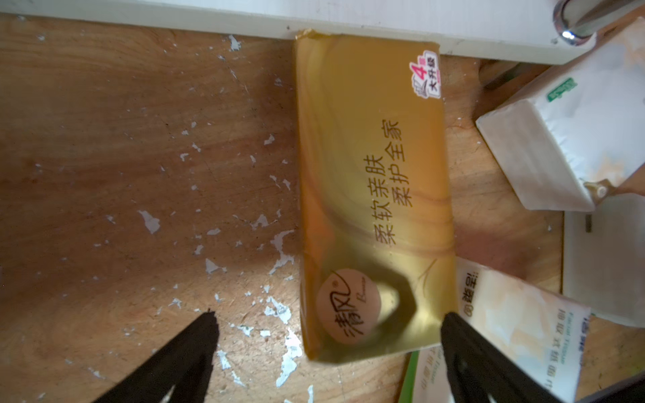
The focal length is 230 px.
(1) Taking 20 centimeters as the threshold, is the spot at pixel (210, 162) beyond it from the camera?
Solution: Nope
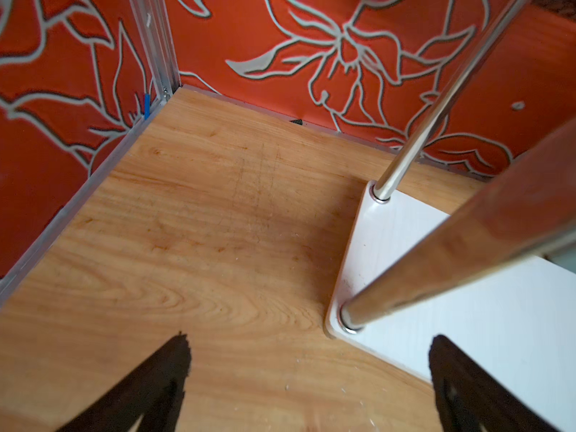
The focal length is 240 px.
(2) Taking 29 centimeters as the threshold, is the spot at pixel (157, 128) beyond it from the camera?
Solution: Yep
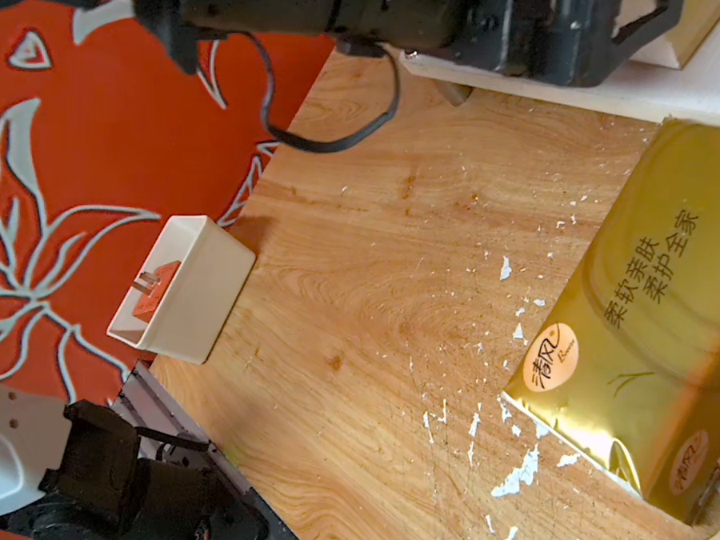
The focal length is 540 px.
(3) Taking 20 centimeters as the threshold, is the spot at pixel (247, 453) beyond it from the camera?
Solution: Yep
